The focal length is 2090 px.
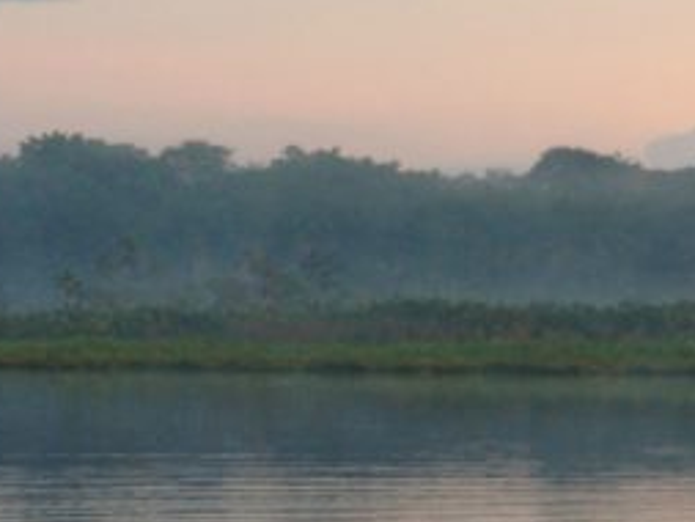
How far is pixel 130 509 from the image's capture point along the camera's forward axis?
172ft

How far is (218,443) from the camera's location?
73.3 metres

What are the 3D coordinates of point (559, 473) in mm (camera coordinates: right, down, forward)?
(6404, 6444, 62800)

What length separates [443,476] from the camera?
61.4 meters

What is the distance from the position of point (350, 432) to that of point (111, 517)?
1128 inches

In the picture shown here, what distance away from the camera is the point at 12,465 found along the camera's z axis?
63881 mm

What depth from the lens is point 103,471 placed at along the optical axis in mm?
62133

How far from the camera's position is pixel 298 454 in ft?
224

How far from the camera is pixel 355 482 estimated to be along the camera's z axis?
195 feet

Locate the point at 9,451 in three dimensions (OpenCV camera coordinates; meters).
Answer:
(-11.17, 6.32, 68.97)

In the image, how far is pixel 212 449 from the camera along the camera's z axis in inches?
2789

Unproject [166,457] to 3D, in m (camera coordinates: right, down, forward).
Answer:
(-5.87, 6.36, 67.36)

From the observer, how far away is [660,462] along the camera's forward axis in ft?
221
